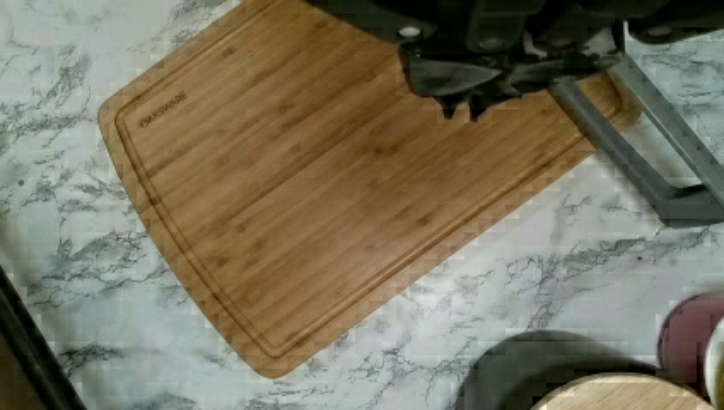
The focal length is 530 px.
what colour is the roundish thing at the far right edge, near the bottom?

dark red or maroon

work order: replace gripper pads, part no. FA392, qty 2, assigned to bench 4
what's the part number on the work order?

the part number is FA392.

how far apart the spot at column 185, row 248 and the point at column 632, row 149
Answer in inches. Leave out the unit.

15

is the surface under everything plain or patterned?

it's patterned, with marble-like veins.

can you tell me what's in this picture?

a wooden cutting board lies on a marble-patterned surface, with dark gripper parts at the top and a round wooden-looking item at the bottom right.

